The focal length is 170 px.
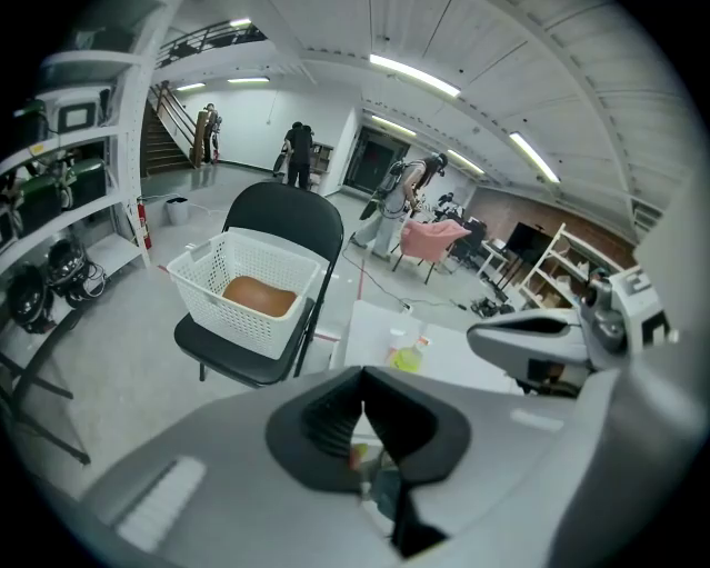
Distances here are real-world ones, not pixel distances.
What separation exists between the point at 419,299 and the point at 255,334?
1684 millimetres

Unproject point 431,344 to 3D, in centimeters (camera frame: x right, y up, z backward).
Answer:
(33.1, -26.2, -66.3)

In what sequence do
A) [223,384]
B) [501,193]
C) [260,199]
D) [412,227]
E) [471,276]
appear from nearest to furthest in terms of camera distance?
[260,199] → [223,384] → [412,227] → [471,276] → [501,193]

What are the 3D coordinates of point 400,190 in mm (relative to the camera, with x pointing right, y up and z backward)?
(517, 1072, -1728)

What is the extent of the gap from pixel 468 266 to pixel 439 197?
9.640 feet

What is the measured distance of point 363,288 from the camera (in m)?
1.579

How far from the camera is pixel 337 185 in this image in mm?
4781

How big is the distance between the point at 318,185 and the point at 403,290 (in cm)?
316.2

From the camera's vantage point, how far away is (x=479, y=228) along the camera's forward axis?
11.202 feet

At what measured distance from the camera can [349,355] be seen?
505mm

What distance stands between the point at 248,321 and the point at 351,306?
1.029 m

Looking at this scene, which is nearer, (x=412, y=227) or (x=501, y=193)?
(x=412, y=227)

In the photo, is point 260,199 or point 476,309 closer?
point 260,199

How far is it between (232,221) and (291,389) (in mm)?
660

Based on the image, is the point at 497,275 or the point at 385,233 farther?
the point at 497,275

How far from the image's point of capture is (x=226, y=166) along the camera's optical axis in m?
3.287

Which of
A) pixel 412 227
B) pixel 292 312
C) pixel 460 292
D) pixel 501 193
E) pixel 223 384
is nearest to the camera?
pixel 292 312

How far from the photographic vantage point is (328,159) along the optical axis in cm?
331.8

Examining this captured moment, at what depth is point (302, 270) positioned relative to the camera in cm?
51.9

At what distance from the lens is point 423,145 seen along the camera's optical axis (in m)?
4.215

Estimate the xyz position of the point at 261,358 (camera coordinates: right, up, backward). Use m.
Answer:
(-0.265, -0.211, -0.418)

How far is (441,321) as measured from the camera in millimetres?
1570

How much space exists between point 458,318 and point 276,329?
6.466 feet
